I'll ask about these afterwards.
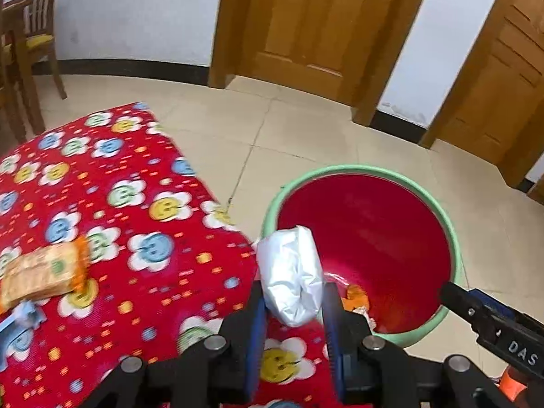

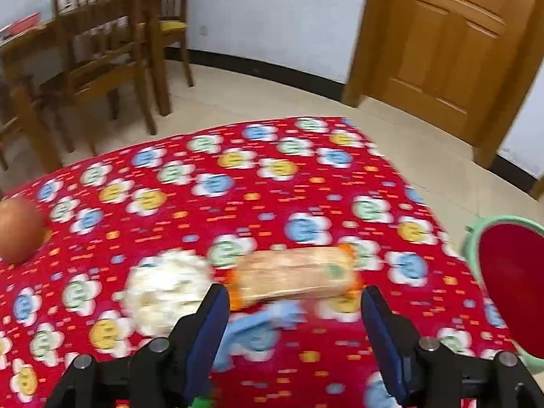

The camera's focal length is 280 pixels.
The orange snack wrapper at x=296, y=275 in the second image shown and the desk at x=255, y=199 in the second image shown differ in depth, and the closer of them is the orange snack wrapper.
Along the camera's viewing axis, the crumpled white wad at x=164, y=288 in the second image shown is 6.3 inches out.
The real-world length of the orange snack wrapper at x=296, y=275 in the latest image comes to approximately 3.9 inches.
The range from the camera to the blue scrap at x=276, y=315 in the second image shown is 7.2 inches.
